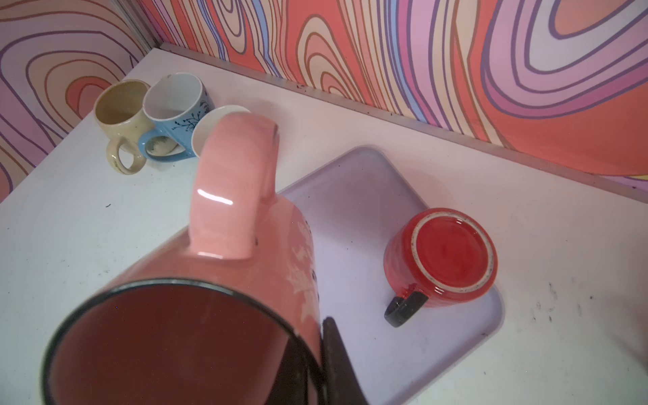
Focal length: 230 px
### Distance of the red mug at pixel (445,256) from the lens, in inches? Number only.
8.1

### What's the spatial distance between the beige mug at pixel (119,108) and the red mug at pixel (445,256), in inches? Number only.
19.1

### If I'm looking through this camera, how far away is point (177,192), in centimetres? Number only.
36.7

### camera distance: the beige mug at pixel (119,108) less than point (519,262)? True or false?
False.

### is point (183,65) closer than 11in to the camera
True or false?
False.

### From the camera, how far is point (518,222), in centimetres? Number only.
29.6

